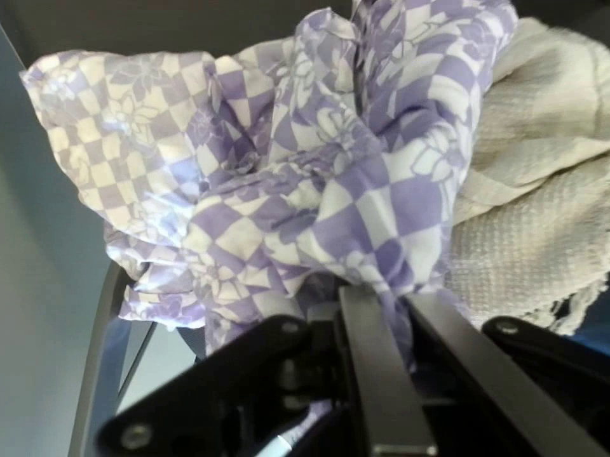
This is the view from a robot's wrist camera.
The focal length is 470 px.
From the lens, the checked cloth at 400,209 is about fourteen centimetres away.
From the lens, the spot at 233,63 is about twenty-five centimetres away.
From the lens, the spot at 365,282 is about fourteen centimetres away.
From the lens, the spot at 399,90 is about sixteen centimetres away.
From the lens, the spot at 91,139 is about twenty-eight centimetres away.
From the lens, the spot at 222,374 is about ten centimetres away.
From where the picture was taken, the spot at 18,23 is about twenty-seven centimetres away.
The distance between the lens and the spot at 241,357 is ten centimetres.
